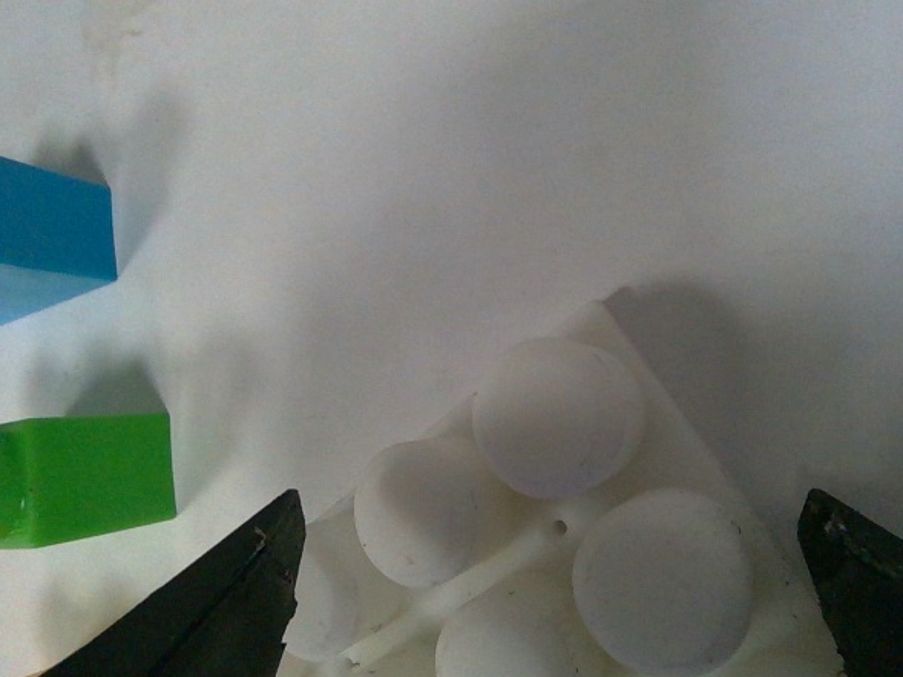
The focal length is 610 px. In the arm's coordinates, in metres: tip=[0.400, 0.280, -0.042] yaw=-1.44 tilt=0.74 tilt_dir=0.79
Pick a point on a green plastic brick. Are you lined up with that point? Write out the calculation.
Green plastic brick: pixel (94, 475)
Where the gripper would land if it went straight down: (539, 511)
Gap right in the image: about -0.147 m
Gap up in the image: about -0.007 m, after correcting for the viewing angle (in raw pixels, the point is above the landing spot)
Image right, in the arm's axes = (cos(yaw), sin(yaw)) = (cos(-1.44), sin(-1.44)) = (0.130, -0.991)
Image up, in the arm's axes = (-sin(yaw), cos(yaw)) = (0.991, 0.130)
Move = gap right * image right + gap up * image up = -0.147 * (0.130, -0.991) + (-0.007) * (0.991, 0.130) = (-0.026, 0.145) m
Target = tip + move = (0.400, 0.280) + (-0.026, 0.145) = (0.374, 0.425) m
Distance to move = sqrt((-0.026)^2 + 0.145^2) = 0.147 m
Lined up (within 0.02 m)? 0.147 >= 0.02, so no
